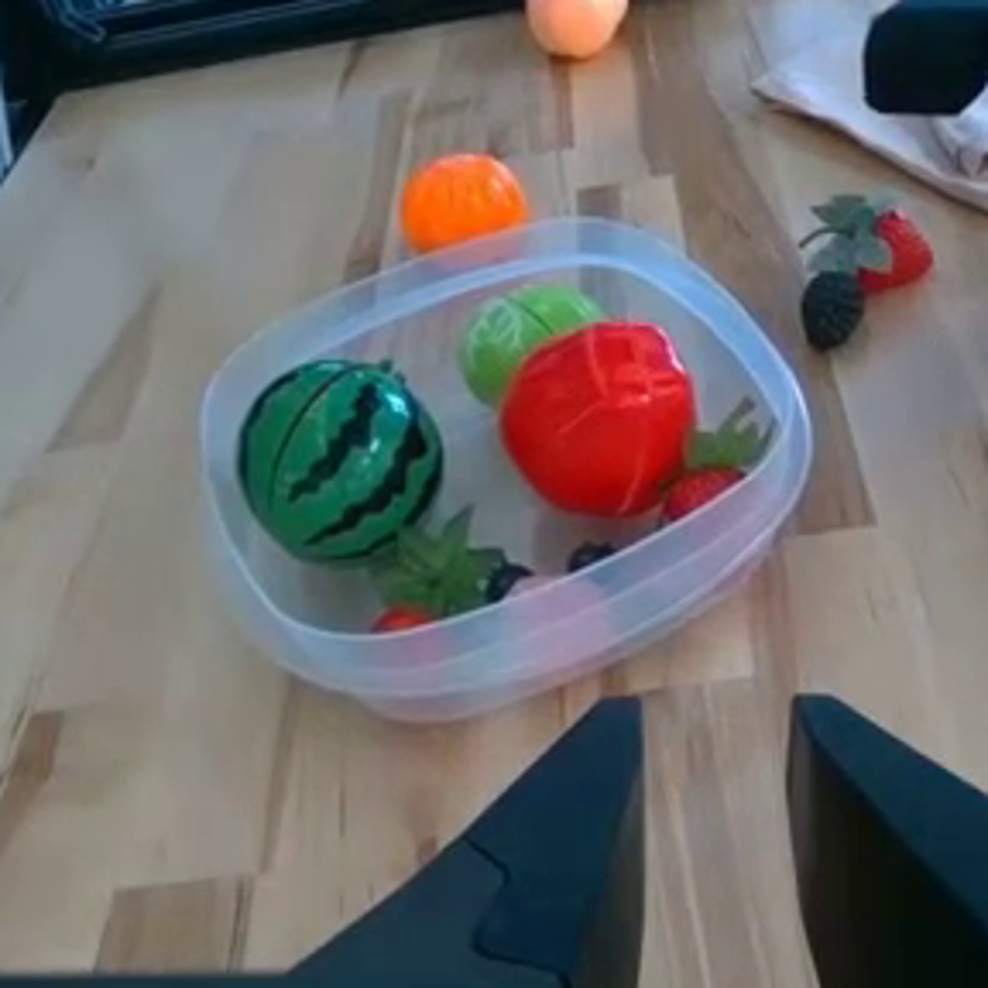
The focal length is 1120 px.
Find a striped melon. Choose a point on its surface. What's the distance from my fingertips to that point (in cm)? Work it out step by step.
Where the fingertips would meet: pixel (736, 746), depth ≈ 10.9 cm
Striped melon: pixel (341, 447), depth ≈ 30.3 cm
Ahead = object depth - fingertip depth = 30.3 - 10.9 = 19.4 cm
Right of the fingertips ≈ -8.9 cm
Down from the fingertips ≈ -4.8 cm
Total distance = √(ahead² + right² + down²) = √(19.4² + (-8.9)² + (-4.8)²) = 21.9 cm
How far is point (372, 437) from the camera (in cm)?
30.7
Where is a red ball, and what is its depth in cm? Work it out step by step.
Pixel: (598, 399)
Edges: (502, 420), (694, 420)
Size in pixels = 694 - 502 = 192 px
Physical size ≈ 5.5 cm
Depth = focal length × physical size / size in pixels = 1120 × 5.5 / 192 = 32.1 cm
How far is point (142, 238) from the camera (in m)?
0.520
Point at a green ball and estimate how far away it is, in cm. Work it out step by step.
Pixel: (530, 313)
Edges: (463, 376), (573, 288)
Size in pixels = √((573 - 463)² + (376 - 288)²) = 141 px
Physical size ≈ 4.6 cm
Depth = focal length × physical size / size in pixels = 1120 × 4.6 / 141 = 36.5 cm
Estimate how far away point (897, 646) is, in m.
0.301
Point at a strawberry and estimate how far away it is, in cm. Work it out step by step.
Pixel: (873, 252)
Edges: (821, 221), (931, 269)
Size in pixels = √((931 - 821)² + (269 - 221)²) = 120 px
Physical size ≈ 4.3 cm
Depth = focal length × physical size / size in pixels = 1120 × 4.3 / 120 = 40.1 cm
